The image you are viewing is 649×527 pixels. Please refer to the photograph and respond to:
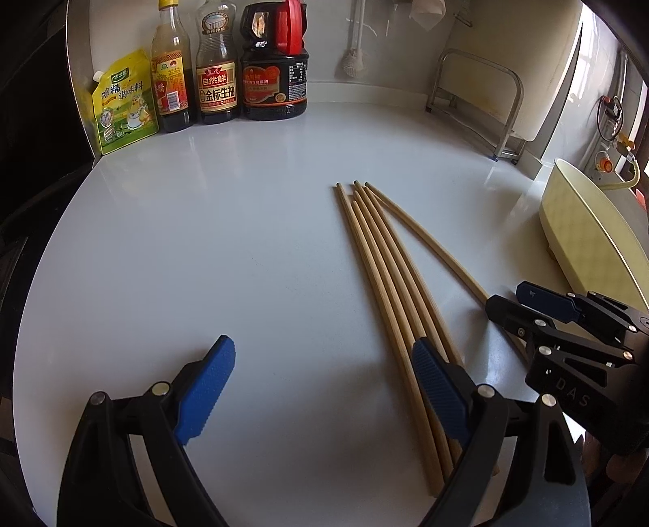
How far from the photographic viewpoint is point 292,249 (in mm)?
169

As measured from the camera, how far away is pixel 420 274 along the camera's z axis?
15.9 cm

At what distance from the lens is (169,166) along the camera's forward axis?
235 mm

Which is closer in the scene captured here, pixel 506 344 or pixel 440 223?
pixel 506 344

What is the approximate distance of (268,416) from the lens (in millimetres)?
106

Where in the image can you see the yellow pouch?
(122,103)

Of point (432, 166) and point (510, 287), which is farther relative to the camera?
point (432, 166)

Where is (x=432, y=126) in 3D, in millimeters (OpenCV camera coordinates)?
(200, -268, 368)

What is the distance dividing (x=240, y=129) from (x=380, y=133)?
0.648 ft

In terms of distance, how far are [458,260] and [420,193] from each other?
8.4 cm

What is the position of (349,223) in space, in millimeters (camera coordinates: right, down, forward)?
(20, -38, 188)

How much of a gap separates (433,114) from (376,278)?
494 millimetres

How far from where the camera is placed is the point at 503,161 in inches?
12.99

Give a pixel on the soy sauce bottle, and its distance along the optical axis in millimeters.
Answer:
(216, 87), 261 millimeters

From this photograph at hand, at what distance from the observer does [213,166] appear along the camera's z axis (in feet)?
0.758

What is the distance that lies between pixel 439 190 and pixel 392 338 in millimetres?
180

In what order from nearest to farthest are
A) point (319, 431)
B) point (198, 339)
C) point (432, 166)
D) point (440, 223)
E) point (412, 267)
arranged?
point (319, 431) < point (198, 339) < point (412, 267) < point (440, 223) < point (432, 166)

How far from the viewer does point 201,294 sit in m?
0.144

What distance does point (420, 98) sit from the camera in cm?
41.5
